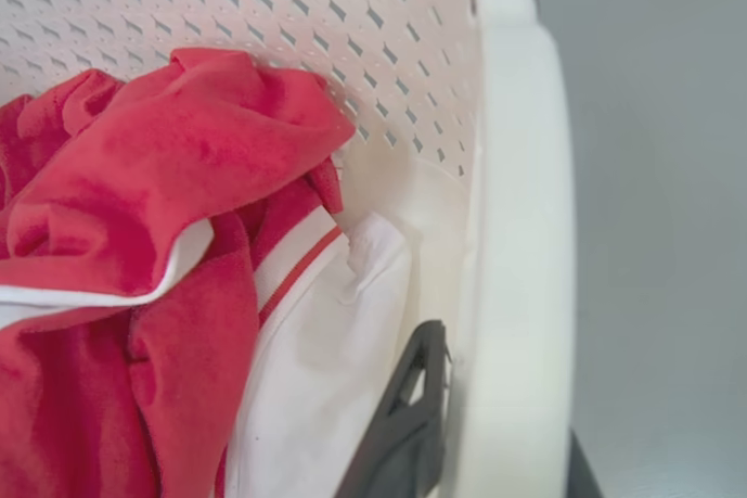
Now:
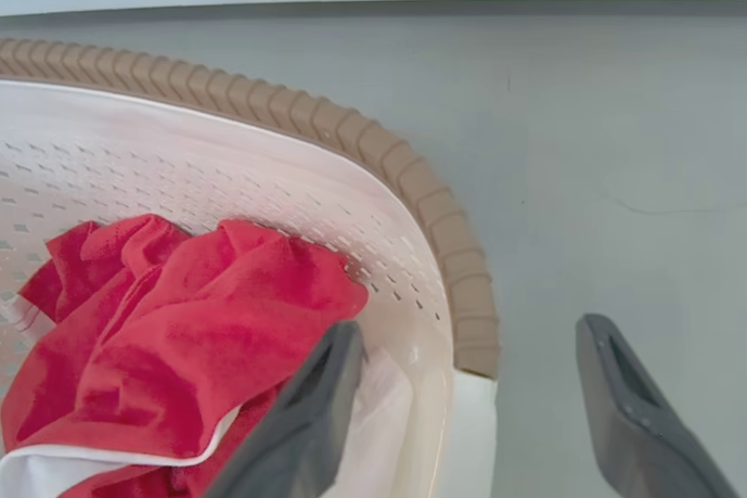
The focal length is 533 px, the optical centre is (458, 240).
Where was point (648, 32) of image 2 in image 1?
out of view
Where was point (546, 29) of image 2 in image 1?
out of view
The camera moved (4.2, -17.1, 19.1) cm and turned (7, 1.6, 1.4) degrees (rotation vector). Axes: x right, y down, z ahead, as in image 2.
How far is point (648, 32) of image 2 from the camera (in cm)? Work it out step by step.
Match in image 1: out of view, so can't triangulate
Depth: about 22.6 cm
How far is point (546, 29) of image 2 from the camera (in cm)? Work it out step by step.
Match in image 1: out of view, so can't triangulate
Depth: about 23.5 cm
